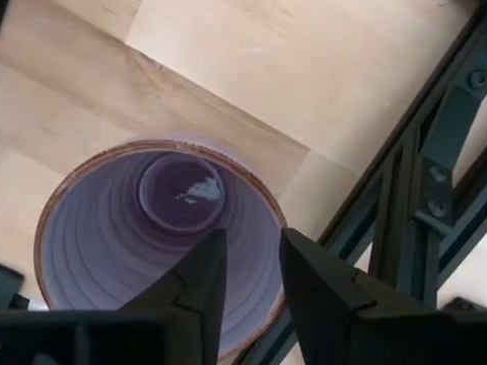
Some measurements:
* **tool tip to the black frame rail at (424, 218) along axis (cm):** 3.2
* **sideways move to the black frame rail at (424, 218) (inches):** right: 2.9
